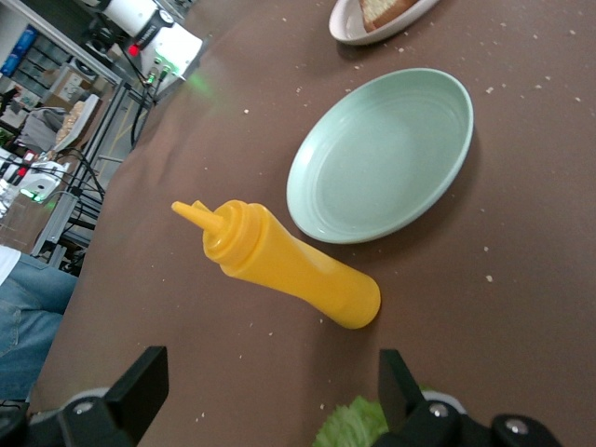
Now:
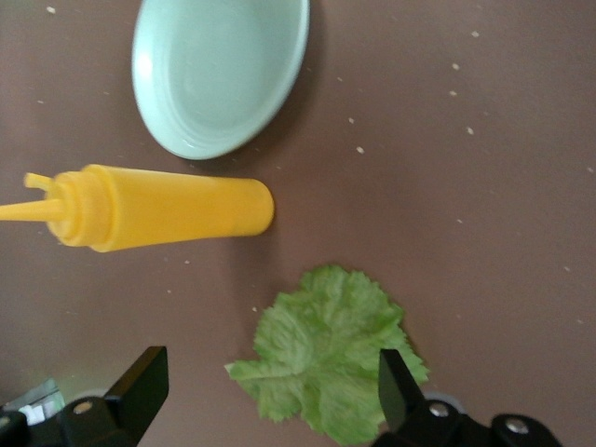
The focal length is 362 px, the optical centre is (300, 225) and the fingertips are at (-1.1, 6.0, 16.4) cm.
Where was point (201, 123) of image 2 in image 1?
[334, 215]
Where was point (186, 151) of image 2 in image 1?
[314, 232]
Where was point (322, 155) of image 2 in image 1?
[445, 273]
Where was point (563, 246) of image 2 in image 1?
out of view
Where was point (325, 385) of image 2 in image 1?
out of view
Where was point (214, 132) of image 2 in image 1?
[343, 225]
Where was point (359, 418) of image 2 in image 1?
out of view
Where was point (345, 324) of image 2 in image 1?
out of view
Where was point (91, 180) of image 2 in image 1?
[254, 213]
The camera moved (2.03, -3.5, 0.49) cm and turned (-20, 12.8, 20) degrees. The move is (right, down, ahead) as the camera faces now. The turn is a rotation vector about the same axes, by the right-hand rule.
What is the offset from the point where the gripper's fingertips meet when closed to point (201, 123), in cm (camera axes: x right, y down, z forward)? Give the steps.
Same point in image 1: (334, 215)
Lens distortion: small
With the camera's turn undone = (334, 215) rotated by (20, -12.8, -20) degrees = (224, 86)
Shift in y = 86 - 123 = -37 px
Pixels from centre = 86 - 225 = -139 px
Depth = (focal length · move down - pixels from centre · move ahead) / shift = (362 · (-3.5) - (-139) · 0.49) / (-37) = (-1267 - (-68.11)) / (-37) = -1198.89 / (-37) = 32.4 cm
Right of the camera = (x - centre x) · depth / focal length = (201 - 300) · 32.4 / 362 = -8.9 cm
Down from the camera = (y - centre y) · depth / focal length = (123 - 225) · 32.4 / 362 = -9.1 cm
From the fingertips = (right, down, depth) - fingertips = (-8.9, -9.1, 32.4) - (-1.1, 6.0, 16.4) = (-7.8, -15.1, 16.0) cm
If I closed now, would that point be between the fingertips? no
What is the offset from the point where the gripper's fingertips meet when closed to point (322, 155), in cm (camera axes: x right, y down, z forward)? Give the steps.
Same point in image 1: (445, 273)
Lens distortion: small
With the camera's turn undone = (445, 273) rotated by (20, -12.8, -20) degrees = (347, 110)
Shift in y = 110 - 155 = -45 px
Pixels from centre = 110 - 225 = -115 px
Depth = (focal length · move down - pixels from centre · move ahead) / shift = (362 · (-3.5) - (-115) · 0.49) / (-45) = (-1267 - (-56.35)) / (-45) = -1210.65 / (-45) = 26.9 cm
Right of the camera = (x - centre x) · depth / focal length = (322 - 300) · 26.9 / 362 = 1.6 cm
Down from the camera = (y - centre y) · depth / focal length = (155 - 225) · 26.9 / 362 = -5.2 cm
From the fingertips = (right, down, depth) - fingertips = (1.6, -5.2, 26.9) - (-1.1, 6.0, 16.4) = (2.7, -11.2, 10.5) cm
If I closed now, would that point be between the fingertips? no
